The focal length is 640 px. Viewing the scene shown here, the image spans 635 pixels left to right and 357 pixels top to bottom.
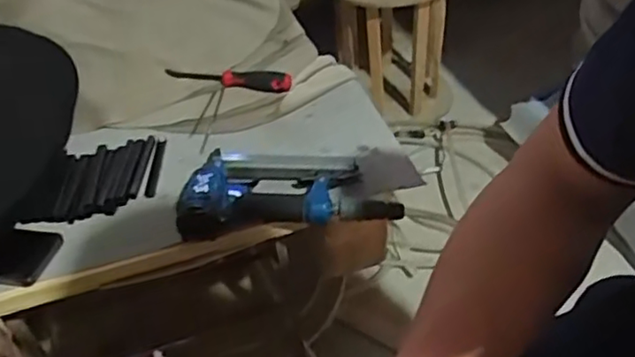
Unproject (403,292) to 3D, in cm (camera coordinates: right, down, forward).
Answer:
(17.0, 22.4, 126.6)

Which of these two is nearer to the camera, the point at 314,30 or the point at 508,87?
the point at 314,30

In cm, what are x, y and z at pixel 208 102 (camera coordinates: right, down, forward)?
(-15.5, -10.7, 90.7)

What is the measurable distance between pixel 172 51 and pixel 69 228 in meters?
0.422

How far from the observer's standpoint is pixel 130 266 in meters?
0.728

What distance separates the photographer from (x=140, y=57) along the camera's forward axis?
1.059 meters

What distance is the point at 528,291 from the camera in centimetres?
43.6

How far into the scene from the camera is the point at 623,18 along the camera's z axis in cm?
42.8

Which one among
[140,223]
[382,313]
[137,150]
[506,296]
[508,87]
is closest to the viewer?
[506,296]

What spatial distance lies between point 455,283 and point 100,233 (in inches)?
18.18

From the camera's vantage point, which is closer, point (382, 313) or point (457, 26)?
point (382, 313)

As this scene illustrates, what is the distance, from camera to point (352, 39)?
139.8cm

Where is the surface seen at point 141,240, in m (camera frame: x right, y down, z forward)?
(-0.200, 0.071, 0.732)

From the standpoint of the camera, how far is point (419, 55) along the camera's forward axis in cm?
146.2

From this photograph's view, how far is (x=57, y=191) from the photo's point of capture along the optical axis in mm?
788

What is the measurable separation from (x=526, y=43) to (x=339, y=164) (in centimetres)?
134.7

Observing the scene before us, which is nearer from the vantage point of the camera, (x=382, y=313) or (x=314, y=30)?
(x=382, y=313)

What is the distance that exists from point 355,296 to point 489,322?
0.791 m

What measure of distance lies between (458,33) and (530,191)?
4.799 ft

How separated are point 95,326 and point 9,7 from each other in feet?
1.767

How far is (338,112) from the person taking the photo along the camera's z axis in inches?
35.79

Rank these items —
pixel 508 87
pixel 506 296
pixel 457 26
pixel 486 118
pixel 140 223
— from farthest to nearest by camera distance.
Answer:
pixel 508 87 → pixel 457 26 → pixel 486 118 → pixel 140 223 → pixel 506 296

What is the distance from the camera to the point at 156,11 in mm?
1053
